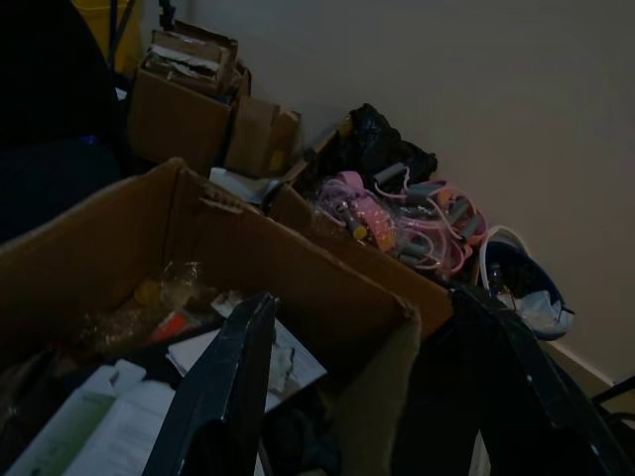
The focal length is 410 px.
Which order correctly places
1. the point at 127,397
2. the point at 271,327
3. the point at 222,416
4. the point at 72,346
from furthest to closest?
the point at 72,346
the point at 127,397
the point at 271,327
the point at 222,416

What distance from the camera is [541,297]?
0.942m

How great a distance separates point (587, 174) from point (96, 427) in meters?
0.957

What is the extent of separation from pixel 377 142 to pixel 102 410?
80.4 cm

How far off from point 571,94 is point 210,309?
81.3cm

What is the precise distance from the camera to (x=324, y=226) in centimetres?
79.9

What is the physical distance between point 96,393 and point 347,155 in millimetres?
814

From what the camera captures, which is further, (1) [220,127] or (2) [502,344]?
(1) [220,127]

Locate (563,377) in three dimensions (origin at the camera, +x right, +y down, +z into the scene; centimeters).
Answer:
(4.4, 2.6, 7.3)

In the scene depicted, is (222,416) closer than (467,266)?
Yes

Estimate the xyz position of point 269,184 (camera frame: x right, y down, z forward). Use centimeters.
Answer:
(-13.2, -12.9, 100.6)

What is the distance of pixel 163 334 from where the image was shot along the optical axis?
0.418 meters

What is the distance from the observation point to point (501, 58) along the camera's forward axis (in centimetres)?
83.1

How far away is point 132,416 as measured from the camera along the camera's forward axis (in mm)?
303

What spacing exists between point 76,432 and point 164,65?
33.54 inches

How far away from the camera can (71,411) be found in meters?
0.304

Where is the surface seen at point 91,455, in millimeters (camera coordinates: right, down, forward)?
(-159, 152, 275)

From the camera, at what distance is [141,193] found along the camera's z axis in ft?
1.321

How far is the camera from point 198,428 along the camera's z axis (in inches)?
2.54

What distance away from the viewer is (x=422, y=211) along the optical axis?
0.887 m

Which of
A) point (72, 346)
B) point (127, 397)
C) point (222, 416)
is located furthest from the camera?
point (72, 346)

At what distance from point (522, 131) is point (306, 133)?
0.560 metres

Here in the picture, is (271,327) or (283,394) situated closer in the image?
(271,327)
